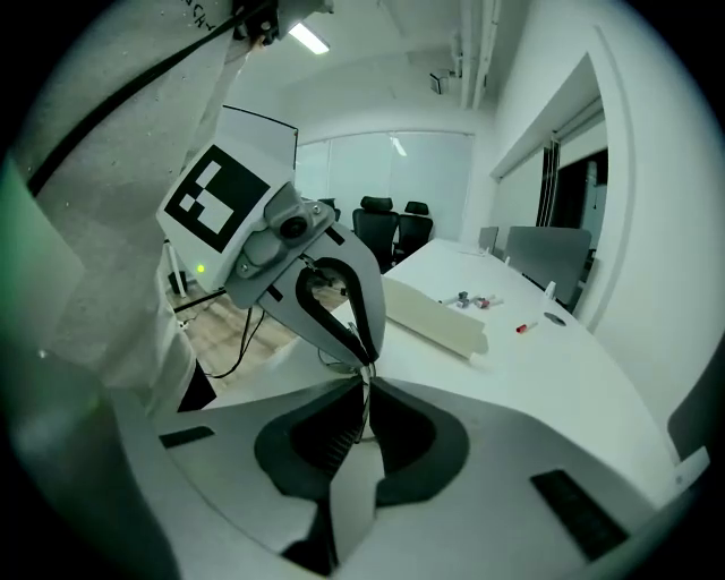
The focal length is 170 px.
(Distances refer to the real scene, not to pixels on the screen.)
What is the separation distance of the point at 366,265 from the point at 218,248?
0.104 m

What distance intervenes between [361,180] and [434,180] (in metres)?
1.183

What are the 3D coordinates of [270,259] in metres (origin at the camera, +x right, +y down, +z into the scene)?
(-0.066, -0.022, 0.109)

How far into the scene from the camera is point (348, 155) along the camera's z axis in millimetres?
2517

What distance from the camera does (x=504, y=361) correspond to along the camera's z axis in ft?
0.608

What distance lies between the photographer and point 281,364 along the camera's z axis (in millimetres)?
170

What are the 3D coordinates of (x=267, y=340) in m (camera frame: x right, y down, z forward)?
(-0.911, 0.464, 1.457)

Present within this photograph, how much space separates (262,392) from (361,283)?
13.9cm

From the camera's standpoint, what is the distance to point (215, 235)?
0.270 ft

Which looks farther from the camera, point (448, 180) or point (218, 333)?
point (448, 180)

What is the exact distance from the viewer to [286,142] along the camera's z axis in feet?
3.804

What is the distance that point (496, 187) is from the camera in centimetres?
187.1

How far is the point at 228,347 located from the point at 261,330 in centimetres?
37.5

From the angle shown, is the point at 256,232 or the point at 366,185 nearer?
the point at 256,232

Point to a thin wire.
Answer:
[364, 406]

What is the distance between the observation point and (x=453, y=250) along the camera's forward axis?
1176 mm

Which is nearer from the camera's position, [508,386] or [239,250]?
[239,250]

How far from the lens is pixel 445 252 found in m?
1.047
